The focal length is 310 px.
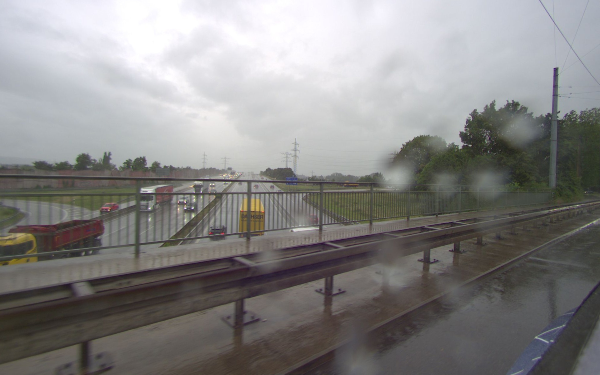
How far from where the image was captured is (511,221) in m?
7.90

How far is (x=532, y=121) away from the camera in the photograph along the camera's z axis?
32.2 meters

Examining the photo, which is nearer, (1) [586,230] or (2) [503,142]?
(1) [586,230]

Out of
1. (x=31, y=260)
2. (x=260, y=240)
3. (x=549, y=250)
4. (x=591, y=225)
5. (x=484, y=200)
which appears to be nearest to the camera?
(x=549, y=250)

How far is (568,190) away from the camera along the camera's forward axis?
3248 cm

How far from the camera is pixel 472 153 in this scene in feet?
120

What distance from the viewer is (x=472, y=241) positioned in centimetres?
760

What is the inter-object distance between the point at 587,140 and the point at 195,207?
7798 centimetres

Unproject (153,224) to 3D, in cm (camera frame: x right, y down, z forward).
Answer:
(-263, 72, 572)

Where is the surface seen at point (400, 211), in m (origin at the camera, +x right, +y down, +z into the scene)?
(3.80, 0.95, 11.26)

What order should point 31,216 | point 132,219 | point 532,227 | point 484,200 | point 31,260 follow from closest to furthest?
1. point 31,216
2. point 132,219
3. point 532,227
4. point 484,200
5. point 31,260

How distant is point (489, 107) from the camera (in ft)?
117

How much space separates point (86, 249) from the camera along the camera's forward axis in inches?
1070

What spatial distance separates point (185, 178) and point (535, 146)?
38.8 meters

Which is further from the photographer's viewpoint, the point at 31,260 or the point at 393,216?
the point at 31,260

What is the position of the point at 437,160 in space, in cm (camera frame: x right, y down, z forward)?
(3054, -479, 6705)

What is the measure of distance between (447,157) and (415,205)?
200 feet

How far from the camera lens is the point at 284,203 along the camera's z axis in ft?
25.7

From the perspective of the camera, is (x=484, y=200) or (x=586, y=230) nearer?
(x=586, y=230)

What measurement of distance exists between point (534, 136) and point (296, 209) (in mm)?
36338

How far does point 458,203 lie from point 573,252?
24.6ft

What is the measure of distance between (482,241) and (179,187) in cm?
699

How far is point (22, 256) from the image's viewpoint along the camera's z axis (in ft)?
63.6
